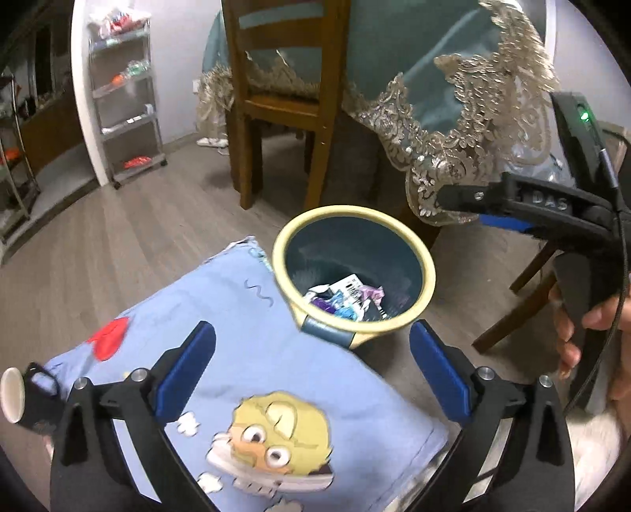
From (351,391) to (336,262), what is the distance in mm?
328

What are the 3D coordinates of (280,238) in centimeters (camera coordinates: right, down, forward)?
(-5.3, -3.0, 38.7)

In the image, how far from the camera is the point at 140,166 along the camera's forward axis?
1.014 metres

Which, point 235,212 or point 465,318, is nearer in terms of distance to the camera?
point 465,318

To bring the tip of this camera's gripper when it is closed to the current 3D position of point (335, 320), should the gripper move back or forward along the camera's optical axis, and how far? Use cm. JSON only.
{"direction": "forward", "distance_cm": 16.4}

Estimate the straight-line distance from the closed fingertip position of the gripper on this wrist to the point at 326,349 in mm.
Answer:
183

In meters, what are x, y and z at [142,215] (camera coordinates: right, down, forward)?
(-0.705, -0.175, 0.817)

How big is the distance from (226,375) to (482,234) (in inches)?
43.26

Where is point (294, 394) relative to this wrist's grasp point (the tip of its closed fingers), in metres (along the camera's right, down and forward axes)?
(-0.021, 0.125, 0.122)

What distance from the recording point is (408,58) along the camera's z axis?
0.932ft

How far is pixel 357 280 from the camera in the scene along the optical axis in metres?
0.557

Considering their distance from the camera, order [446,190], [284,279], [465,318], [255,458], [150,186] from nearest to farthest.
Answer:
[446,190] → [255,458] → [284,279] → [465,318] → [150,186]

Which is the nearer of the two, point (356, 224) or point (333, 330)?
point (333, 330)

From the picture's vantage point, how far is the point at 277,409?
240mm

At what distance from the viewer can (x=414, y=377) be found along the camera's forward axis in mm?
490

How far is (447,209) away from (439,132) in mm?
271

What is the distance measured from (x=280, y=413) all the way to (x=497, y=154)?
48.8cm

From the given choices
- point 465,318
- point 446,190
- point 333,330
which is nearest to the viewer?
point 446,190

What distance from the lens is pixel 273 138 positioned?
4.517ft

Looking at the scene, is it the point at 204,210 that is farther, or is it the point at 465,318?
the point at 204,210

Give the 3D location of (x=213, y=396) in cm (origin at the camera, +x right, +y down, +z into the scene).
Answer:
(-12.0, 16.8, 24.1)

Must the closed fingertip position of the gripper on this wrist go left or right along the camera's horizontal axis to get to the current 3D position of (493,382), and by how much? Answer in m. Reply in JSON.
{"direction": "right", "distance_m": 0.062}

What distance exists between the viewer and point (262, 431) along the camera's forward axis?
0.221 m

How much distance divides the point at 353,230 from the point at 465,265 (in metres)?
0.546

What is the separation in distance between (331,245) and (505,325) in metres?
0.477

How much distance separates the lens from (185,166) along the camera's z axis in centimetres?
109.6

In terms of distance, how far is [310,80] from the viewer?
0.451m
